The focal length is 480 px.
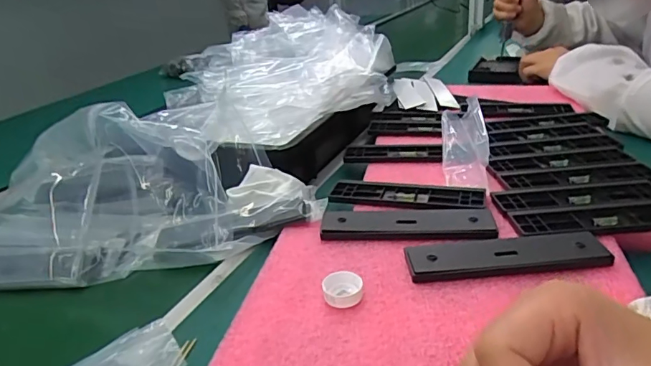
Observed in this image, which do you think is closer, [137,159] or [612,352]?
[612,352]

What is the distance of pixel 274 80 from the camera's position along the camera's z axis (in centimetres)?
72.6

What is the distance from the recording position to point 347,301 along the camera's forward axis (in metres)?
0.36

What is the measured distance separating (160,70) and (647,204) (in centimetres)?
123.0

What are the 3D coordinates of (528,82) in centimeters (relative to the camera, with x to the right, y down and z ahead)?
(37.9, -18.8, 89.8)

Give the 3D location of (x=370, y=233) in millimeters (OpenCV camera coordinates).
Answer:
(41, 47, 443)

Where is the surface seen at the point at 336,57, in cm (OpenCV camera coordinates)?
(1.8, -20.8, 80.2)

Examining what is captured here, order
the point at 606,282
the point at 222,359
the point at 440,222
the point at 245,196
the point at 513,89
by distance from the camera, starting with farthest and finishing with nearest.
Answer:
the point at 513,89
the point at 245,196
the point at 440,222
the point at 606,282
the point at 222,359

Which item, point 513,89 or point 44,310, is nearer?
point 44,310

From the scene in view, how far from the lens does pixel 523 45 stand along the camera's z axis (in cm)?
101.7

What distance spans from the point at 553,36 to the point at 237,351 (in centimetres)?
96.8

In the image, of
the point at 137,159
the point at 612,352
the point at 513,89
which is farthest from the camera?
the point at 513,89

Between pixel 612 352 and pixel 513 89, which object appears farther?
pixel 513 89

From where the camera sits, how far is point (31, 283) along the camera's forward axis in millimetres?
464

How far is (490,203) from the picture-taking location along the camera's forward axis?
48.9 cm

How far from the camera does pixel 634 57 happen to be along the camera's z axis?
30.18 inches

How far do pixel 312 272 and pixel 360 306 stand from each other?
61mm

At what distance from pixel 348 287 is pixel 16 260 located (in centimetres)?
35.2

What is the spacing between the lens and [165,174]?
0.60 meters

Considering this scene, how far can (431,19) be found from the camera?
7.998ft

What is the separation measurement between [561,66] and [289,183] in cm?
55.4

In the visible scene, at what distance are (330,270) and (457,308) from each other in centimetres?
10.9

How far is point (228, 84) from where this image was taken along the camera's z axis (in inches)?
29.15
